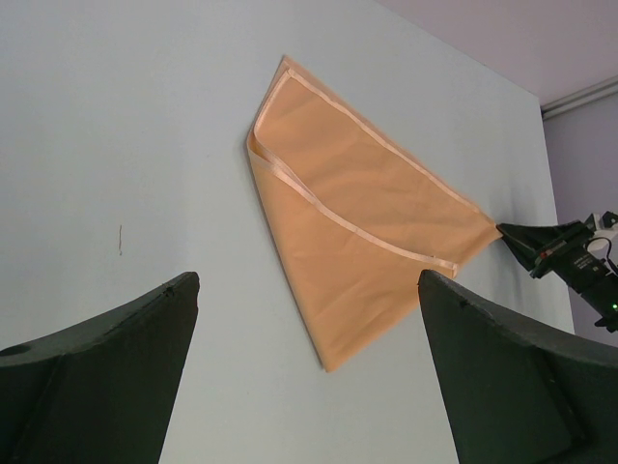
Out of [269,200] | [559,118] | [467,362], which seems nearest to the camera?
[467,362]

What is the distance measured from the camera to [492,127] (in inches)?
27.85

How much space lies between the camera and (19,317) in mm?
262

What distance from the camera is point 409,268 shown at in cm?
50.4

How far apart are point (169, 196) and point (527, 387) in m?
0.318

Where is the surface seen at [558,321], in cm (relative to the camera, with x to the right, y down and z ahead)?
(49.2, 17.2, 74.7)

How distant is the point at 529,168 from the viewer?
774 millimetres

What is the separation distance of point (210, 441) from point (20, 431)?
11.94 inches

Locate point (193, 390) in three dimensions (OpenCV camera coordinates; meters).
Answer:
(-0.102, 0.133, 0.322)

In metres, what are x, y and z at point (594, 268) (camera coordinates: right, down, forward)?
(0.428, 0.050, 0.567)

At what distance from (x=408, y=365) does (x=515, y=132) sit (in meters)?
0.548

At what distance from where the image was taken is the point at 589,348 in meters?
0.074

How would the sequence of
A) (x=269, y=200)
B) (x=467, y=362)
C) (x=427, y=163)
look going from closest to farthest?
1. (x=467, y=362)
2. (x=269, y=200)
3. (x=427, y=163)

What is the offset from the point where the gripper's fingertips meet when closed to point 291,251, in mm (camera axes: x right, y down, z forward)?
(-20, 0, 247)

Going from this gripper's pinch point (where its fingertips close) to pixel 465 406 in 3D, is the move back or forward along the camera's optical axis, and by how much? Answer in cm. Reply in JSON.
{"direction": "back", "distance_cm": 4.4}

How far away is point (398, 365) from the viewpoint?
469 millimetres

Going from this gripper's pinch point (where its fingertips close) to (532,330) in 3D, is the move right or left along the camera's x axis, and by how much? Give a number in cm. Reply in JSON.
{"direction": "right", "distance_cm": 5.3}

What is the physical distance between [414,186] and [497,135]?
292 mm

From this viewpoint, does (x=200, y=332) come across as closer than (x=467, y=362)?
No

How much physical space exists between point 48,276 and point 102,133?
0.122m

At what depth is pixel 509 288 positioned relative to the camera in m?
0.654

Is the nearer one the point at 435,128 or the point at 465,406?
the point at 465,406

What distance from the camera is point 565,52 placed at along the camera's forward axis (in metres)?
0.694

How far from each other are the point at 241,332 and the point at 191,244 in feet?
0.311

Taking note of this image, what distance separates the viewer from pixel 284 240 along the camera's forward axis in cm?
39.4

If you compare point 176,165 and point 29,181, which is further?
point 176,165

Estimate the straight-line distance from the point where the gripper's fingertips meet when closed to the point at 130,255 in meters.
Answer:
0.218
